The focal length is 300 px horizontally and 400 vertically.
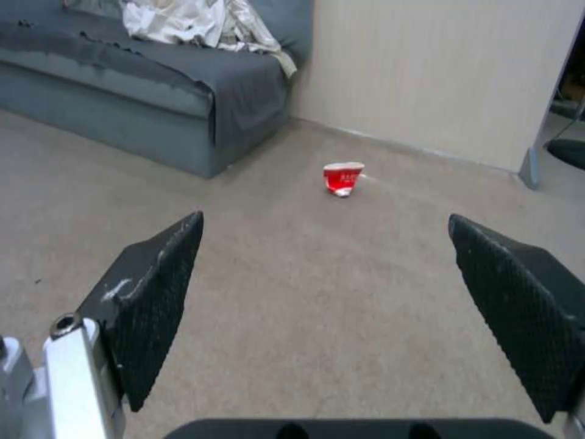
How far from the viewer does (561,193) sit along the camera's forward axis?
1286 mm

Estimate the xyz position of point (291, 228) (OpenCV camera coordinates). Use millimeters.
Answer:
(-1, 13, 839)

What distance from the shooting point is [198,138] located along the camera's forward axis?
95.1 centimetres

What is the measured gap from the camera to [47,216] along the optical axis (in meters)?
0.739

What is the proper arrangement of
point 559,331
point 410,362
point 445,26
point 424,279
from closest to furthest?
point 559,331, point 410,362, point 424,279, point 445,26

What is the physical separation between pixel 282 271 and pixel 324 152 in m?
0.693

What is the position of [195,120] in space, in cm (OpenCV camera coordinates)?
(-30.4, -24.1, 93.2)

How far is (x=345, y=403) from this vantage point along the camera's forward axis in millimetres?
481

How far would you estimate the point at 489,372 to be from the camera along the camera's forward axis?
56.5cm

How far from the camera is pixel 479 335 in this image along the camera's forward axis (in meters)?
0.638

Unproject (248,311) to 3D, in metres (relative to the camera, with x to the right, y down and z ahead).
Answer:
(-0.086, 0.133, 0.593)

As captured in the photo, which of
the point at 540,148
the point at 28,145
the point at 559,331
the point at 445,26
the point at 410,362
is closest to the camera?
the point at 559,331

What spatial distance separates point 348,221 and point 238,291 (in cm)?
41.8

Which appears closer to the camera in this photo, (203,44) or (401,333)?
(401,333)

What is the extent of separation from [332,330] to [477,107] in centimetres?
121.2

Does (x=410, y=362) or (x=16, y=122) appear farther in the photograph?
(x=16, y=122)

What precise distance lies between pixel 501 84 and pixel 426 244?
33.04 inches

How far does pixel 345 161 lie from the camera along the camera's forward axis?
126.2cm

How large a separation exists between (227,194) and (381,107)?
918 millimetres

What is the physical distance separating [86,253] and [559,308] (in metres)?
0.787

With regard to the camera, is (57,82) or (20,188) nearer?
(20,188)

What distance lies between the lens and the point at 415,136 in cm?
146.6

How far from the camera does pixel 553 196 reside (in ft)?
4.123
